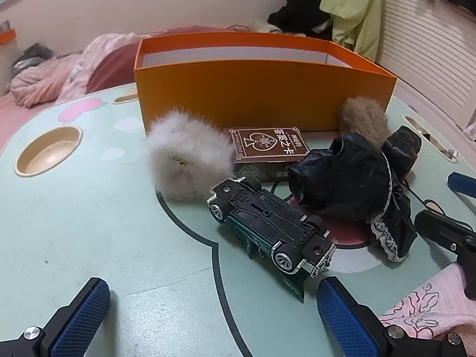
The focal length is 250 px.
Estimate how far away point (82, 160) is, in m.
0.180
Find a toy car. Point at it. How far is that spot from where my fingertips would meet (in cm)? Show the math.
Where the fingertips would meet: at (213, 273), depth ≈ 13.1 cm
Toy car: at (287, 236), depth ≈ 10.4 cm
Forward = object depth - fingertip depth = 10.4 - 13.1 = -2.7 cm
Right of the fingertips ≈ 3.3 cm
Down from the fingertips ≈ -2.3 cm
Straight-line distance = √(forward² + right² + down²) = √((-2.7)² + 3.3² + (-2.3)²) = 4.8 cm
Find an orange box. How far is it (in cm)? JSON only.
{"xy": [256, 80], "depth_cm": 15.3}
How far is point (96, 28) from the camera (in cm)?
96.6
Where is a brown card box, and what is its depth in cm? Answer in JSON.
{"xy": [265, 151], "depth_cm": 15.2}
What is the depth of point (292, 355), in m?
0.092
